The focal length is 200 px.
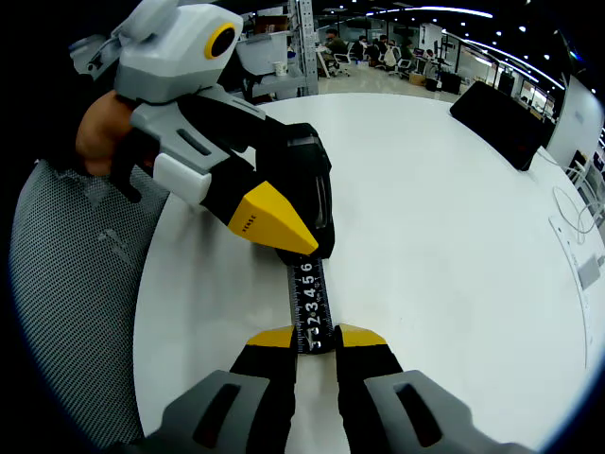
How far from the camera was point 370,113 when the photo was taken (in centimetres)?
31.1

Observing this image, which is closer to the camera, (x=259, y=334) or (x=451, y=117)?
(x=259, y=334)

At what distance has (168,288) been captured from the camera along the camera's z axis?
0.488 feet

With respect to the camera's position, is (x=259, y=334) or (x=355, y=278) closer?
(x=259, y=334)

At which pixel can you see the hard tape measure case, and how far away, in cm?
[307, 189], 11.2 cm

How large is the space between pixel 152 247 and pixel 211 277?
0.10 meters

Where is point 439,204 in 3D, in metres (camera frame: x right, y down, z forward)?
(0.134, -0.029, 0.178)

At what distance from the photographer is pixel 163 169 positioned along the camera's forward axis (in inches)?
3.16

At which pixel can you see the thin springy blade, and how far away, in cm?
(305, 298), 12.6 cm

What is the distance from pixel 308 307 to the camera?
121 millimetres

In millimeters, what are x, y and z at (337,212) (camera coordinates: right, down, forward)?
(25, -18, 182)

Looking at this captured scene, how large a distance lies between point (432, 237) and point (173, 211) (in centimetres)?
28.7

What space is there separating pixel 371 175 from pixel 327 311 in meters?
0.15

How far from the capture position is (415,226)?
165mm

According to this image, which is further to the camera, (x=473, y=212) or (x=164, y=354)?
(x=473, y=212)

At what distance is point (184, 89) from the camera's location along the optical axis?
0.09m

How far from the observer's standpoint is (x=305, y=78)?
2.264ft

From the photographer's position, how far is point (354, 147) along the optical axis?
24.4cm

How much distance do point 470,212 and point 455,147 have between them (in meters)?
0.15
